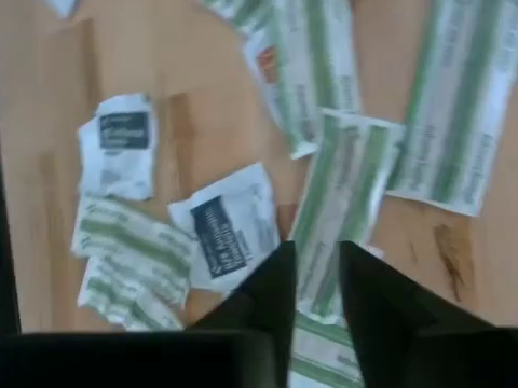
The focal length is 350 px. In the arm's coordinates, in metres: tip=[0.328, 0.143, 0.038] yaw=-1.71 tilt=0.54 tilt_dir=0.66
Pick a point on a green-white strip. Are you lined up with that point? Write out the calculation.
Green-white strip: pixel (338, 189)
Spot straight below the gripper: (353, 237)
Offset right in the picture: about -0.006 m
Offset up in the picture: about 0.020 m
Picture right, in the arm's axes = (cos(yaw), sin(yaw)) = (cos(-1.71), sin(-1.71)) = (-0.139, -0.990)
Picture up, in the arm's axes = (-sin(yaw), cos(yaw)) = (0.990, -0.139)
Move = offset right * picture right + offset up * picture up = -0.006 * (-0.139, -0.990) + 0.020 * (0.990, -0.139) = (0.021, 0.003) m
New position = tip + move = (0.328, 0.143) + (0.021, 0.003) = (0.349, 0.146) m
Distance to move = sqrt(0.021^2 + 0.003^2) = 0.021 m
Lined up (within 0.02 m)? 0.021 >= 0.02, so no
